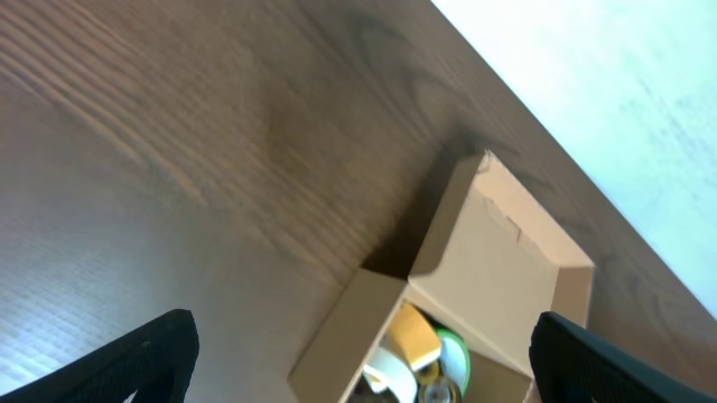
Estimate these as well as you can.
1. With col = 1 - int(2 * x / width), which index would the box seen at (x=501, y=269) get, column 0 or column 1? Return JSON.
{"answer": "column 0"}
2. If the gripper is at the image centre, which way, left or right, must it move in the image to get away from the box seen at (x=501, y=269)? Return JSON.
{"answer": "left"}
